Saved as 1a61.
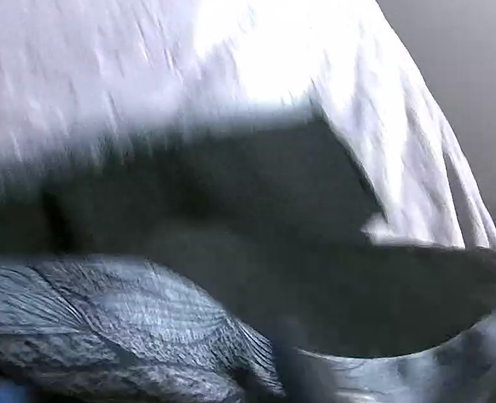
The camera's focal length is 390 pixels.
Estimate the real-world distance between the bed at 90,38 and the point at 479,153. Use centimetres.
89.4 cm
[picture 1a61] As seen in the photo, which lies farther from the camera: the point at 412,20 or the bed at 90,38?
the point at 412,20
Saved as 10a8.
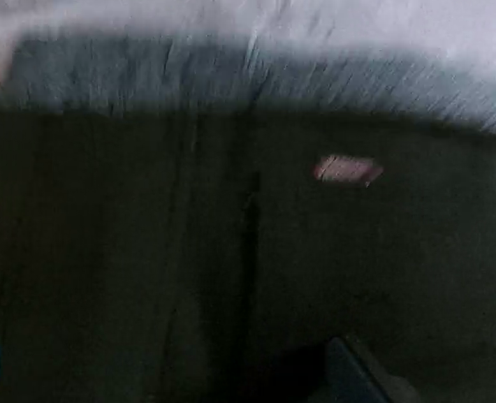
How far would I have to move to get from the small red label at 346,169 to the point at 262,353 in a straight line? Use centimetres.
7.8 cm
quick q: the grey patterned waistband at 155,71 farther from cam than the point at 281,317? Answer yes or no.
yes
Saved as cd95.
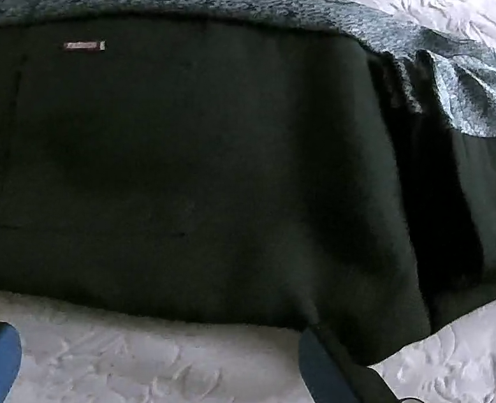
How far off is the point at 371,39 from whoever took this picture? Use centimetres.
23.9 cm
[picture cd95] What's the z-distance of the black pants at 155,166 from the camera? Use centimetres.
18.7 cm
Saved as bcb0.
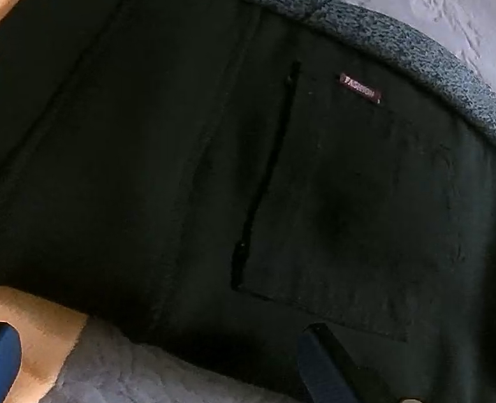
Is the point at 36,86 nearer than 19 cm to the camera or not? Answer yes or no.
yes
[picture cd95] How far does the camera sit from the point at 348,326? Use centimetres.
18.2 cm
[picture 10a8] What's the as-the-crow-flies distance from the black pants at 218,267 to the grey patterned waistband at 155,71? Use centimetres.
9.0 cm
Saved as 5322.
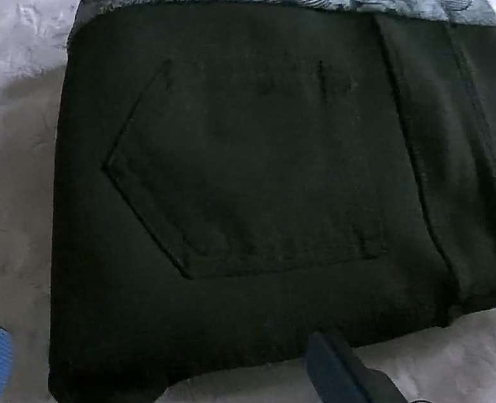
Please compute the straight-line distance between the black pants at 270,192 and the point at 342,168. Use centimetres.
3.7 cm
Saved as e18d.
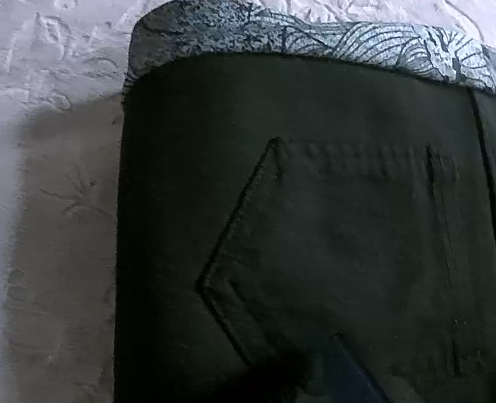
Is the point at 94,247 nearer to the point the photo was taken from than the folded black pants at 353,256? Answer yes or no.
no
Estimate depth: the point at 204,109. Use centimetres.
13.5 cm
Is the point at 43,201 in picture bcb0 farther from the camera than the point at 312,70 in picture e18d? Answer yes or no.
no
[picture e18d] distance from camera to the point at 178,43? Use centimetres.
14.1 cm
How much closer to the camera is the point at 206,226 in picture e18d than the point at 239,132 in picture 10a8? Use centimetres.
3.5 cm
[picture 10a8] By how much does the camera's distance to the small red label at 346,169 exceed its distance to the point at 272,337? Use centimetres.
2.6 cm
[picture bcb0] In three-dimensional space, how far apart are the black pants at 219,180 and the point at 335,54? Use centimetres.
8.5 cm
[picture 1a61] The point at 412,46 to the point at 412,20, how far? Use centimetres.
6.5 cm
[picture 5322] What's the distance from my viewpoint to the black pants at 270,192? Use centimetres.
16.5 cm
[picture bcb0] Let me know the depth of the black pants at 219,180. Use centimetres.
14.1 cm
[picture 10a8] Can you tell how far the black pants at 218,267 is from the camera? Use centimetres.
13.8 cm
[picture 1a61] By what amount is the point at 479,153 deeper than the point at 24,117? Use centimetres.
60.2 cm
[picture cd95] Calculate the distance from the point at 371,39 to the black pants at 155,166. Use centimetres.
16.4 cm
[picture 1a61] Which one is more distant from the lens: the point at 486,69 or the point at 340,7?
the point at 486,69
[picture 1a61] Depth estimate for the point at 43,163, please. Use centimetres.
24.7 cm
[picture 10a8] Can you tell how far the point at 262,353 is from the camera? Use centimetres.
13.0 cm
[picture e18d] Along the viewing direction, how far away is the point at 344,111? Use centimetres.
14.6 cm
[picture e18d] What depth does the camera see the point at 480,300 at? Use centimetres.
14.7 cm
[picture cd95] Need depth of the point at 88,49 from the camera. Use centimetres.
19.4 cm
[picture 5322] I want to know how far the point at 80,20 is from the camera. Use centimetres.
17.7 cm
